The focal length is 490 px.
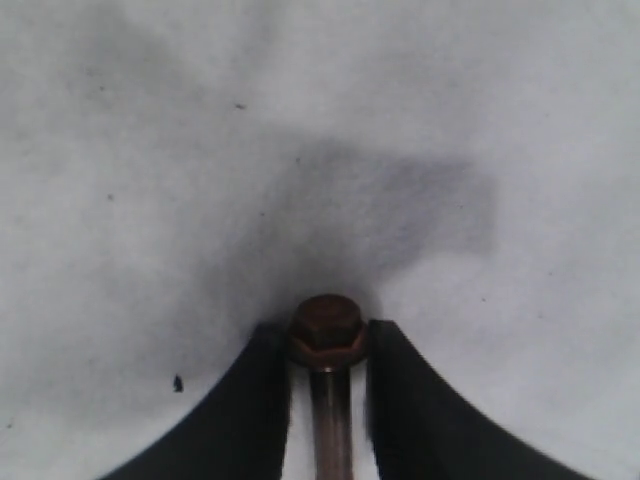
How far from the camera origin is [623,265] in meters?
0.137

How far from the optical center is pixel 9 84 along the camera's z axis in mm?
88

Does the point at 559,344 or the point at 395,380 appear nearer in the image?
the point at 395,380

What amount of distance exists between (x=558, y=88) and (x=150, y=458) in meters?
0.111

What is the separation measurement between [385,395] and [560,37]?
0.286ft

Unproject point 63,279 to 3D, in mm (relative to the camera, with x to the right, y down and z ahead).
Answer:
(-52, 12, 100)

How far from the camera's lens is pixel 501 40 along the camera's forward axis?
0.109 m

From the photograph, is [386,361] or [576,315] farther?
[576,315]

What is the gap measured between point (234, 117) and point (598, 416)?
0.459 feet

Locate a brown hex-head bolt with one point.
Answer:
[330, 419]

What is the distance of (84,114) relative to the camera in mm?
93

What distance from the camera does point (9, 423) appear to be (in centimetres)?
10.6

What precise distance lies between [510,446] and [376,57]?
7.5cm

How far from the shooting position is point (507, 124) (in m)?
0.115

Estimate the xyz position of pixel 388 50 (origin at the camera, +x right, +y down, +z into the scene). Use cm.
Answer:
(1.4, -3.5, 10.3)

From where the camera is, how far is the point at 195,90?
0.096 metres

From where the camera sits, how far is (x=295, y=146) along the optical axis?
104 millimetres

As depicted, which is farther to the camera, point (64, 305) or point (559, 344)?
point (559, 344)
